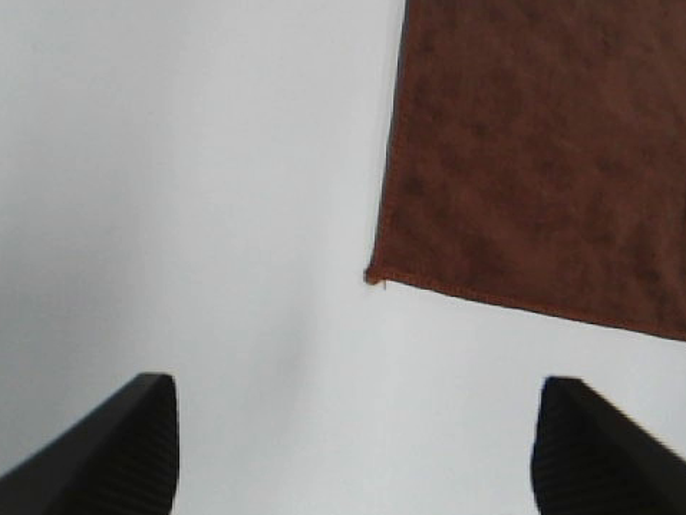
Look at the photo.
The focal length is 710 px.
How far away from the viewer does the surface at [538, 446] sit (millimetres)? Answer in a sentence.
From the lens, the surface at [538, 446] is about 120 millimetres away.

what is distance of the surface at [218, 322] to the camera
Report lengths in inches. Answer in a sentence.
The estimated depth of the surface at [218, 322] from the camera is 10.0 inches.

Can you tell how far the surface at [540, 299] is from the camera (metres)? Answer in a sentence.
The distance from the camera to the surface at [540, 299] is 0.324 metres.

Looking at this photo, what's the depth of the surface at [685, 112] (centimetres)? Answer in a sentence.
The camera sees the surface at [685, 112] at a depth of 38.2 centimetres.

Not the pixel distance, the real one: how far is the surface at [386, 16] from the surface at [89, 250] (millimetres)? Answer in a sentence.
Measured in 3D, the distance from the surface at [386, 16] to the surface at [89, 250] is 156 millimetres.

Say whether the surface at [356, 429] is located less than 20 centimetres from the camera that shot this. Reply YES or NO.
NO.

